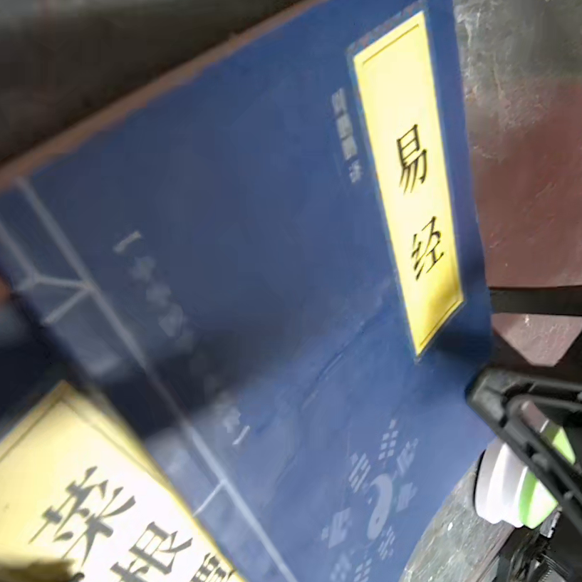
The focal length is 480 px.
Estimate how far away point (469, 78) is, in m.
0.17
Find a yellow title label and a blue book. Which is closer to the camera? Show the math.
Yellow title label: pixel (393, 67), depth ≈ 12.1 cm
Blue book: pixel (236, 238), depth ≈ 9.8 cm
Compare the depths: 9.8 < 12.1
Closer: blue book
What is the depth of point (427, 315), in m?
0.16
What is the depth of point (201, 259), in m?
0.09
